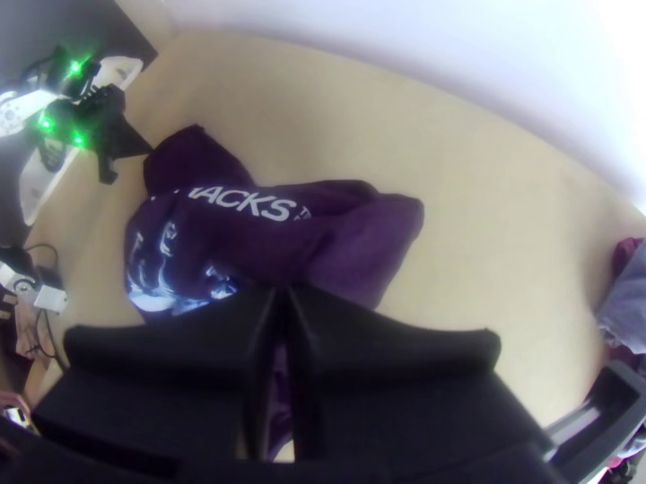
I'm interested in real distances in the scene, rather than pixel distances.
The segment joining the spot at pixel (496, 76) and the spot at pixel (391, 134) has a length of twenty-five centimetres.
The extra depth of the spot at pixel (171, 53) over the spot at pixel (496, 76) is eighteen centimetres.
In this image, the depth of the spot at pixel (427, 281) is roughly thirty-three centimetres.
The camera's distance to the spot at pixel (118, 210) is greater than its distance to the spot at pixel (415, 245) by twelve centimetres.
